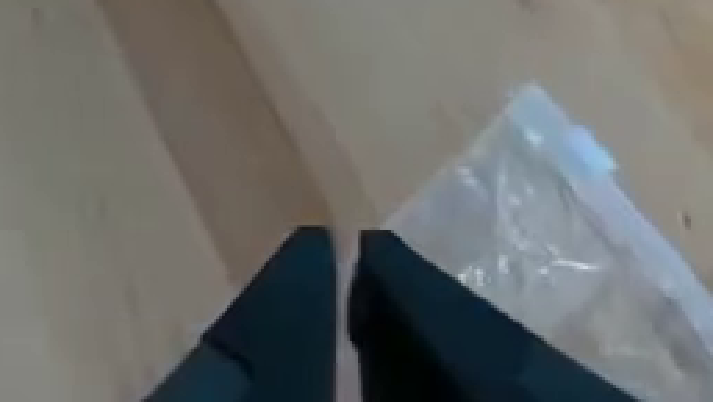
(1) Could you estimate how far the spot at (461, 153) is from the camera? Use a full sentence.
Solution: The distance from the camera to the spot at (461, 153) is 23.4 centimetres.
(2) So how far is the spot at (461, 153) from the spot at (517, 195)? Use a full sentence.
Solution: The distance separating the spot at (461, 153) and the spot at (517, 195) is roughly 1.7 centimetres.
(3) I'm checking: the spot at (59, 103) further than 30 centimetres from the camera?
Solution: No
(4) In three-dimensional space, how far apart are the spot at (650, 148) and the spot at (592, 9)? Use a full sentence.
Solution: The distance of the spot at (650, 148) from the spot at (592, 9) is about 4.3 centimetres.
(5) From the viewpoint of this shot, is the spot at (517, 195) under 9 centimetres away?
Solution: No
(6) What is the depth value of the spot at (592, 9)? Use a full sentence.
Solution: In this image, the depth of the spot at (592, 9) is roughly 26.0 centimetres.
(7) Measure the spot at (547, 231) to the spot at (59, 103), straight line. Use a full sentence.
Solution: The distance separating the spot at (547, 231) and the spot at (59, 103) is roughly 12.5 centimetres.
